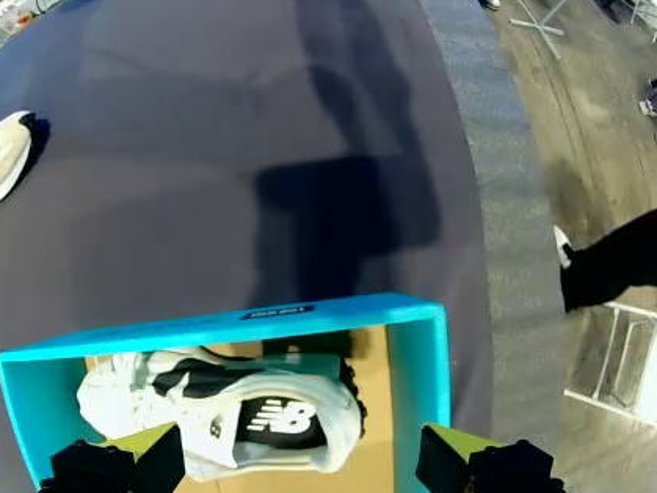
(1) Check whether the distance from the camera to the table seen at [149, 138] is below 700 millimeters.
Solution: yep
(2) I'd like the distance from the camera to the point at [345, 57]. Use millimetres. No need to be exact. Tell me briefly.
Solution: Looks like 354 millimeters.
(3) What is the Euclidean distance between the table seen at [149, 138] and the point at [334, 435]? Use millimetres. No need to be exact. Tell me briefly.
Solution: My estimate is 360 millimeters.
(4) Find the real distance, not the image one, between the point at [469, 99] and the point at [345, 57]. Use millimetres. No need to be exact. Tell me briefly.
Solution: ~156 millimeters
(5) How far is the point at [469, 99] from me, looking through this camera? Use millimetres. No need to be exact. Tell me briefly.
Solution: The point at [469, 99] sits about 359 millimeters away.
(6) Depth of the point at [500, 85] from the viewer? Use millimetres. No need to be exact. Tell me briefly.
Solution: Roughly 367 millimeters from the viewpoint.
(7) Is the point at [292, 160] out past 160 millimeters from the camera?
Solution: yep
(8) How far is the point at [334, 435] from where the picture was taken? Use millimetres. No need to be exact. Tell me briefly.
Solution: Approximately 200 millimeters.
